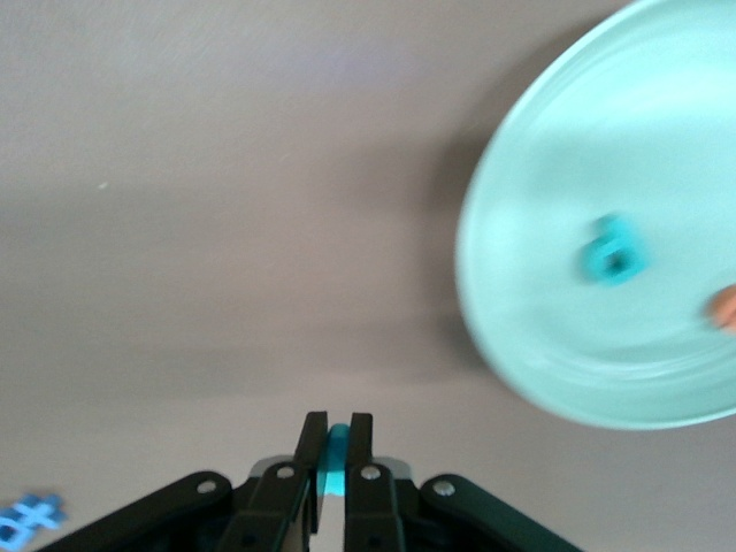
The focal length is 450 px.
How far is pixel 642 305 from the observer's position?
223mm

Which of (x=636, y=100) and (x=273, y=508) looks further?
(x=636, y=100)

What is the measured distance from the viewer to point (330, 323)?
23.9cm

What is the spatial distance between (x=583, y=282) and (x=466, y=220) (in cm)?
7.8

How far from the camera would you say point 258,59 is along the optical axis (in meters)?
0.190

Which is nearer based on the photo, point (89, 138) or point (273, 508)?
point (273, 508)

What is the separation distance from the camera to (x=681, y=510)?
0.281 m

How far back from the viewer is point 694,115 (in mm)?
186

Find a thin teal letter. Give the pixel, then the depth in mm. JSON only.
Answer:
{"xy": [335, 458], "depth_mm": 144}

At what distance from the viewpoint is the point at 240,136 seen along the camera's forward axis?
203mm

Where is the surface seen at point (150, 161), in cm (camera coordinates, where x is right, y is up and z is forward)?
(-10.4, 5.5, 20.9)

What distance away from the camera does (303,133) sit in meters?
0.202

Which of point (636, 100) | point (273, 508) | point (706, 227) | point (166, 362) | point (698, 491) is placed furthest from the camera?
point (698, 491)

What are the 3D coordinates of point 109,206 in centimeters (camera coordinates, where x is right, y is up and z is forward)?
(-12.9, 3.5, 21.9)

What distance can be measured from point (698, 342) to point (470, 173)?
0.495 ft

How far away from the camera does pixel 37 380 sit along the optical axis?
0.262 metres

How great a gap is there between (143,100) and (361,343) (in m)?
0.157

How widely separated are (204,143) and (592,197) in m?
0.180
